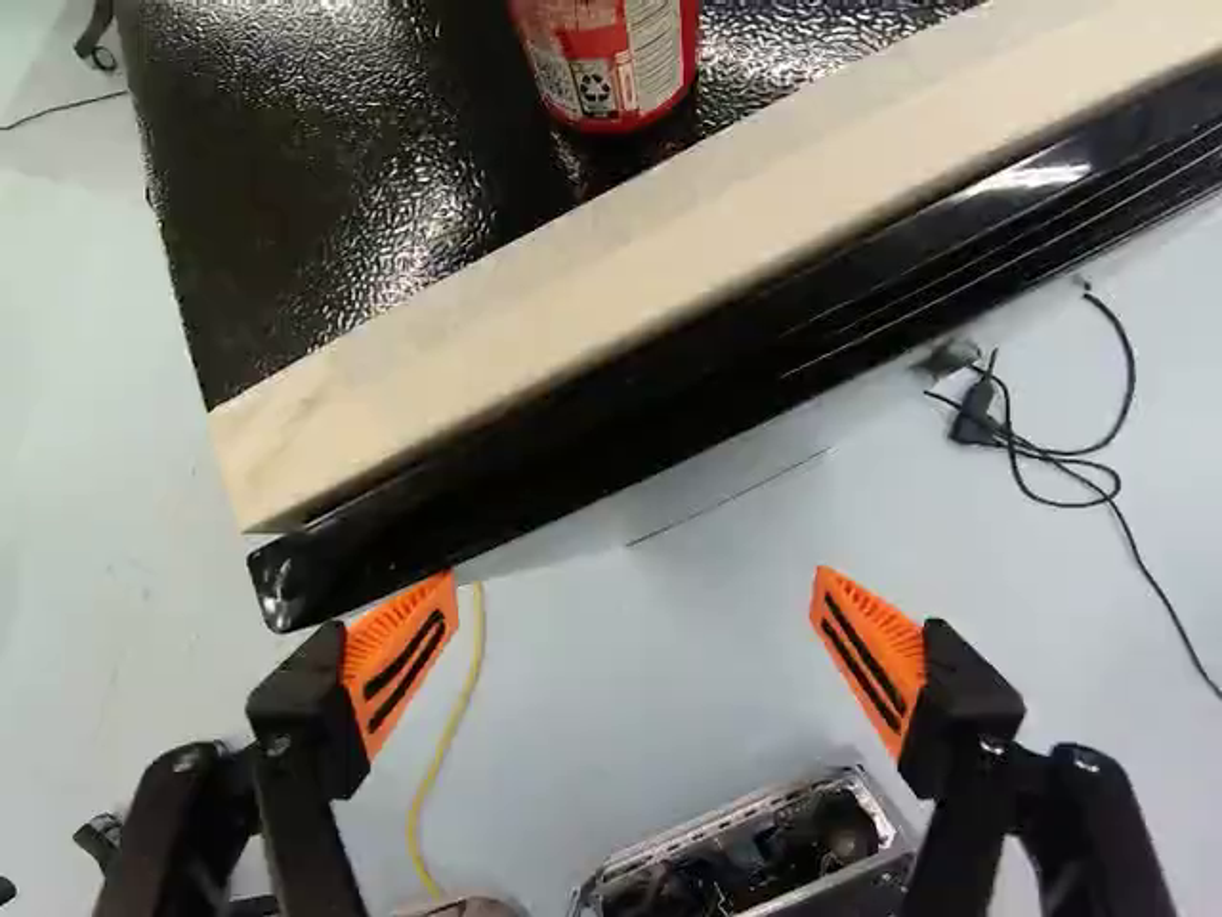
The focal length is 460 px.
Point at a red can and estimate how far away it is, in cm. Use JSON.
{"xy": [613, 62], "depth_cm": 13.3}
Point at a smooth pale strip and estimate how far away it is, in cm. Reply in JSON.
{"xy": [930, 109], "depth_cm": 14.5}
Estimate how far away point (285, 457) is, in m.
0.17
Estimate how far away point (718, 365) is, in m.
0.16
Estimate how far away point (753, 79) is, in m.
0.16
